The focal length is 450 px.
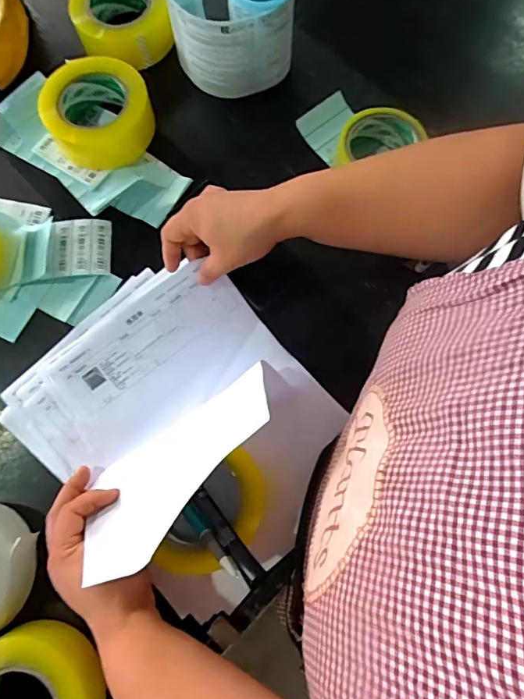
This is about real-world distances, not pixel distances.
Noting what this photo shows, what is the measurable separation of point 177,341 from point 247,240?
138mm

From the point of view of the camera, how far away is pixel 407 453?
23.3cm

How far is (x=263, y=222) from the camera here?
40.1 centimetres

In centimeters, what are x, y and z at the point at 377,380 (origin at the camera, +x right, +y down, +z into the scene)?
(7.5, 2.0, 29.6)

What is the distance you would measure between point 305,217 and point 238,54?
276 millimetres

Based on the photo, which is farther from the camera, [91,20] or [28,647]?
[91,20]

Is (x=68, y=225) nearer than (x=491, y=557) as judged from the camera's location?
No

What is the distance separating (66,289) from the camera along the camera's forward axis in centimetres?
50.9

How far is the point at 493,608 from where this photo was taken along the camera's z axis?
16.5 centimetres

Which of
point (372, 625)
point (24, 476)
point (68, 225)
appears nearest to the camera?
point (372, 625)

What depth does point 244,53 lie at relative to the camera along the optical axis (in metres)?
0.531

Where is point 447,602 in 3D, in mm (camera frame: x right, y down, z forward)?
(72, 98, 178)

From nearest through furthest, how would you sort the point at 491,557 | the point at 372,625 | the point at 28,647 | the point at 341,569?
the point at 491,557
the point at 372,625
the point at 341,569
the point at 28,647

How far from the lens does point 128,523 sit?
1.254ft

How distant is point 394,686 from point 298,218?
0.332 m

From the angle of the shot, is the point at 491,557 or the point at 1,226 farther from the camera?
the point at 1,226

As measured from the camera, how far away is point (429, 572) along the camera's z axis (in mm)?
190

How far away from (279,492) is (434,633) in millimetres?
290

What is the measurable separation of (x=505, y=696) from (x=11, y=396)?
0.483 m

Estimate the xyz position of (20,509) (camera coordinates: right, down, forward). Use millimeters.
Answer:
(-246, 162, 456)

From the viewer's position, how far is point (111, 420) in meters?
0.470

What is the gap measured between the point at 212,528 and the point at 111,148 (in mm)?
453

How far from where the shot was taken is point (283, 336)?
492mm
